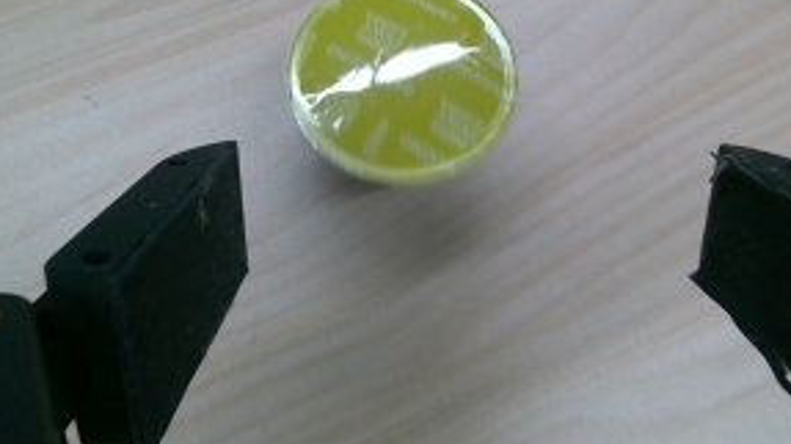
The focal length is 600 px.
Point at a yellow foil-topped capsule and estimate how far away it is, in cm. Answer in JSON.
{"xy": [403, 59], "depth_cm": 13.2}
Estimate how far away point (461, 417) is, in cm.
14.4
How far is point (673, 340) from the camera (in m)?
0.154
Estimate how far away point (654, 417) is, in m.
0.147
